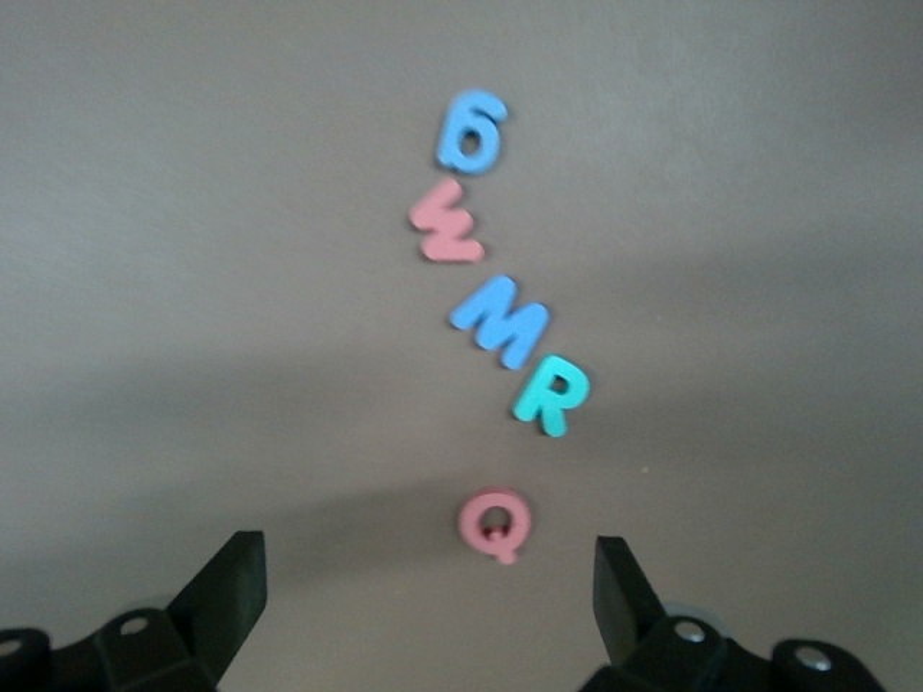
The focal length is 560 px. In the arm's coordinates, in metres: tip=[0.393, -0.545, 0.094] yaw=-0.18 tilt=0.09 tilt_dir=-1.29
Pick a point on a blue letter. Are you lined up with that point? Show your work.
Blue letter: at (488, 306)
Spot straight below the gripper: (435, 447)
Gap right in the picture ≈ 0.025 m
Gap up in the picture ≈ 0.068 m
Picture right, in the arm's axes = (cos(yaw), sin(yaw)) = (cos(-0.18), sin(-0.18)) = (0.984, -0.179)
Picture up, in the arm's axes = (-sin(yaw), cos(yaw)) = (0.179, 0.984)
Move = gap right · picture right + gap up · picture up = 0.025 · (0.984, -0.179) + 0.068 · (0.179, 0.984) = (0.037, 0.062) m
Target = tip + move = (0.393, -0.545) + (0.037, 0.062) = (0.430, -0.483) m
Distance to move = √(0.037² + 0.062²) = 0.072 m
Lined up (within 0.02 m)? 0.072 ≥ 0.02, so no
